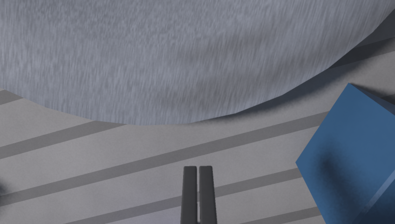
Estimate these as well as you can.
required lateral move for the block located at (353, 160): right
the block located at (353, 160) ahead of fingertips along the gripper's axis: 20 mm
